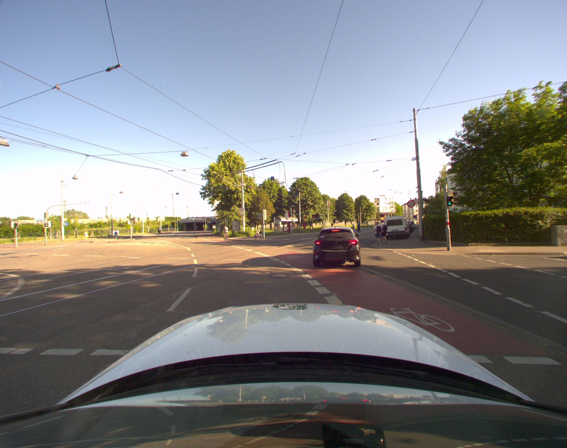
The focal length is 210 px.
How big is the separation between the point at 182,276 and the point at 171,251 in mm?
8295

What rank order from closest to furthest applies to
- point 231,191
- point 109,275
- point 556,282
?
point 556,282 → point 109,275 → point 231,191

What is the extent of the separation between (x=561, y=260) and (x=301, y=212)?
45236mm

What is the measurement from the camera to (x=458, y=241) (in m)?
12.7

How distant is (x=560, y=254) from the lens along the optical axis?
30.9 ft

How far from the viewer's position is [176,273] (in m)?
7.35

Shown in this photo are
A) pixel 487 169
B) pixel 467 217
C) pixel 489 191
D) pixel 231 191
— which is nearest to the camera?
pixel 467 217

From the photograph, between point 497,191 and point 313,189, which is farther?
point 313,189

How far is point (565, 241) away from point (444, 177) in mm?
51776

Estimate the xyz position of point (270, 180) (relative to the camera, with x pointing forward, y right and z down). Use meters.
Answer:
(16.93, -1.35, -3.36)

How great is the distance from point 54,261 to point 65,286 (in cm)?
761

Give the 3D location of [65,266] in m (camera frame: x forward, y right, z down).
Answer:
(9.42, -9.87, 1.92)

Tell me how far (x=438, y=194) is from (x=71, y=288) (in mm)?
68693

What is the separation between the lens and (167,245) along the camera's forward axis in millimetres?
19220

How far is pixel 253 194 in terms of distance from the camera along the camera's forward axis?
40067 millimetres

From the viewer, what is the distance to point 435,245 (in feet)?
43.4

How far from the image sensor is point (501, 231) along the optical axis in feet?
39.7

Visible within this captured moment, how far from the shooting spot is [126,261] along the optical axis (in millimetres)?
10658

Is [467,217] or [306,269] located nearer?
[306,269]

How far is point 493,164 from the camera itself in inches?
630

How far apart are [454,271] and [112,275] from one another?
11212mm

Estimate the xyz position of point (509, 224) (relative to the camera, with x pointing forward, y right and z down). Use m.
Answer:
(11.70, 12.25, 0.07)

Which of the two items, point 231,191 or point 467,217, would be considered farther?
point 231,191
